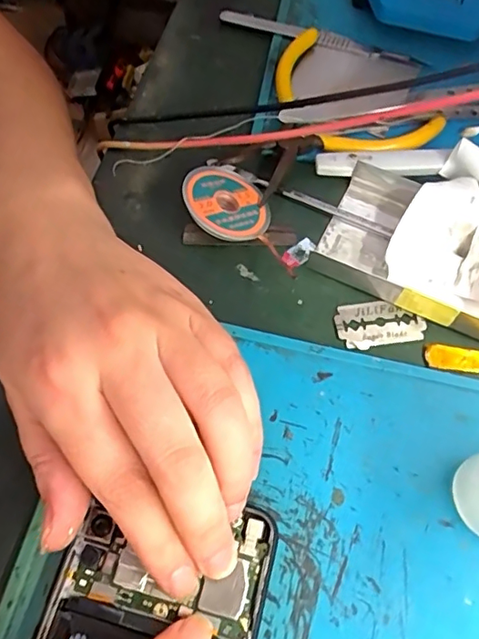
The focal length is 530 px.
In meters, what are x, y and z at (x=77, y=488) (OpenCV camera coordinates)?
(-0.056, 0.058, 0.182)

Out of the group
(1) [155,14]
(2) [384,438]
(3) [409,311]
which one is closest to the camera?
(2) [384,438]

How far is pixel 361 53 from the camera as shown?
331mm

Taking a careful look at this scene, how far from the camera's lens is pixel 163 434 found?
0.550 feet

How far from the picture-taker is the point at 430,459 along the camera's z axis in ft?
0.727

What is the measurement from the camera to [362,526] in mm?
210

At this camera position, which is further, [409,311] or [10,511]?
[409,311]

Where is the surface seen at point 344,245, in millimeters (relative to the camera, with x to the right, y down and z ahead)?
(54, -38, 272)

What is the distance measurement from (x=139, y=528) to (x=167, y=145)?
7.64 inches

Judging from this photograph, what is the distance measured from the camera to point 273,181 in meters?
0.281

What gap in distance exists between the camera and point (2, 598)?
0.194m

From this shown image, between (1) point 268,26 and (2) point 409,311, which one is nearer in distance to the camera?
(2) point 409,311

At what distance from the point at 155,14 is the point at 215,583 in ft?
5.073

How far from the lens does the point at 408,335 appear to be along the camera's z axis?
250 millimetres

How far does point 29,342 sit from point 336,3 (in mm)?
307

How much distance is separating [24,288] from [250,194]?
125 mm

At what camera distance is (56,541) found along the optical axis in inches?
6.93

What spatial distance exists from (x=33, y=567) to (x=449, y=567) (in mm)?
159

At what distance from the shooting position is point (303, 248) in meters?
0.271

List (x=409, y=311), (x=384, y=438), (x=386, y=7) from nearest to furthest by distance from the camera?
1. (x=384, y=438)
2. (x=409, y=311)
3. (x=386, y=7)

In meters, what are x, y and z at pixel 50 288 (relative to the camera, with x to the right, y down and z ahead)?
(-0.071, -0.012, 0.198)
